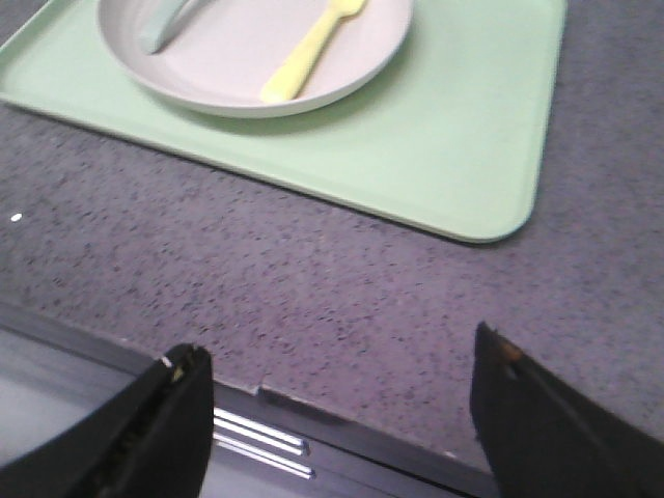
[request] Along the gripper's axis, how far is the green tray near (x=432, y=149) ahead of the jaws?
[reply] 23.3 cm
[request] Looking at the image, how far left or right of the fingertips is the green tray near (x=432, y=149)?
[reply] 6.2 cm to the right
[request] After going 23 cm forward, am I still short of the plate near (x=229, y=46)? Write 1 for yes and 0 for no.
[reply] 1
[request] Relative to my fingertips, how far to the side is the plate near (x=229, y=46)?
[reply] 7.8 cm to the left
